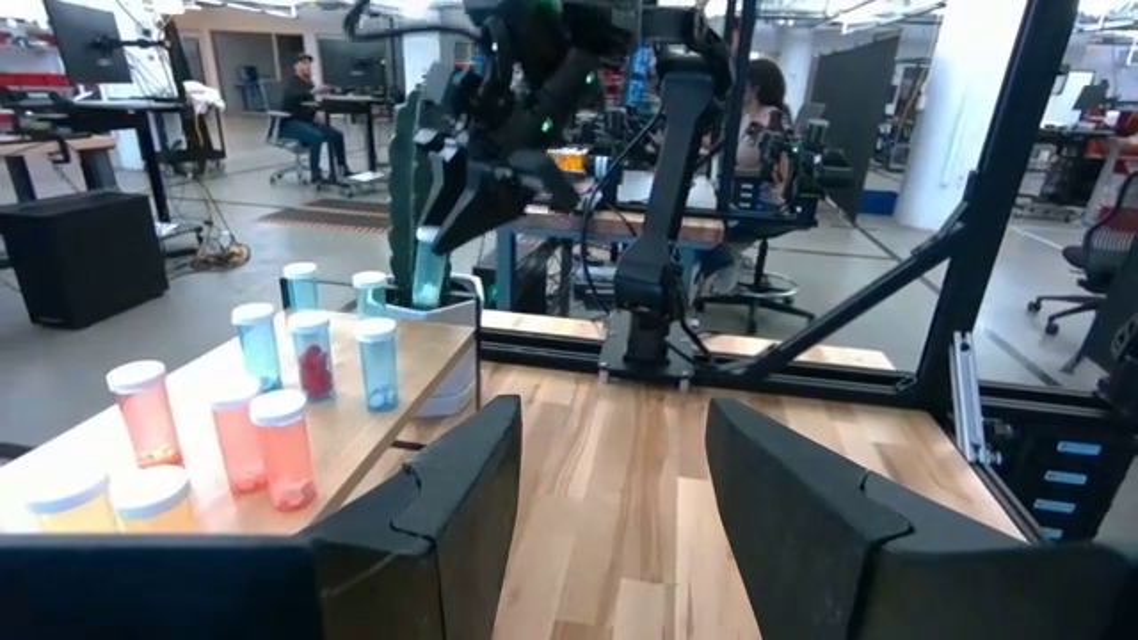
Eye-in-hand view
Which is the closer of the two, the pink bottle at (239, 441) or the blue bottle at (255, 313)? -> pink bottle
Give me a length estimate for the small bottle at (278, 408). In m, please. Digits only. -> 0.065
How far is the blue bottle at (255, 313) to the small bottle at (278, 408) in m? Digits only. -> 0.144
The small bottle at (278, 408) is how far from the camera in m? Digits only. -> 0.289
